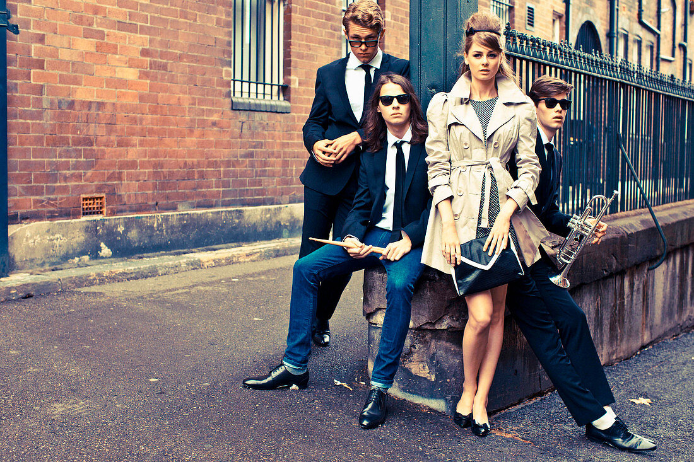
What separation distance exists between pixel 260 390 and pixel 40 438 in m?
1.12

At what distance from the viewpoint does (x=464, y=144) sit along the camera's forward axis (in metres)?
3.31

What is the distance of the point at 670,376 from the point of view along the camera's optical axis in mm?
4781

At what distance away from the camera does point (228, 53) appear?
30.1 feet

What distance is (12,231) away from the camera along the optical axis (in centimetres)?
674

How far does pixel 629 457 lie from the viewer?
3.21m

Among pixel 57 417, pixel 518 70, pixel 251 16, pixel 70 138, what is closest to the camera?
pixel 57 417

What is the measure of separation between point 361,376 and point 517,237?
1.36 metres

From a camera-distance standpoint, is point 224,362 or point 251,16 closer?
point 224,362

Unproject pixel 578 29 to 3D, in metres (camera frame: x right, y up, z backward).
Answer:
(5.86, 5.09, -18.36)

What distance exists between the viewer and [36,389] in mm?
3826

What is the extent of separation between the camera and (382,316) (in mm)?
3832

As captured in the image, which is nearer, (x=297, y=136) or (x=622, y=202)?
(x=622, y=202)

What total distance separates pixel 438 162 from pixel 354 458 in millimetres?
1370

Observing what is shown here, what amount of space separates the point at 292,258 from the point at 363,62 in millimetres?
4855

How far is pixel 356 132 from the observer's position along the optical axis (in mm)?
4066

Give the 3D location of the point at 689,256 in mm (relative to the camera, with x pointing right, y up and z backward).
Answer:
(3022, -228, -6410)

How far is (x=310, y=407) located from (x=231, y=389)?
19.8 inches

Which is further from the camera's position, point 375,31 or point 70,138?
point 70,138

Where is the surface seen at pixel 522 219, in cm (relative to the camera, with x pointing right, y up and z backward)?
(80, 5, -332)

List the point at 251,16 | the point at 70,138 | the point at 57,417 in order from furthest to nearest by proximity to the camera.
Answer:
the point at 251,16 → the point at 70,138 → the point at 57,417

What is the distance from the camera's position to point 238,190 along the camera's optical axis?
30.9 feet

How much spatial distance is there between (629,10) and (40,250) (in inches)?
782
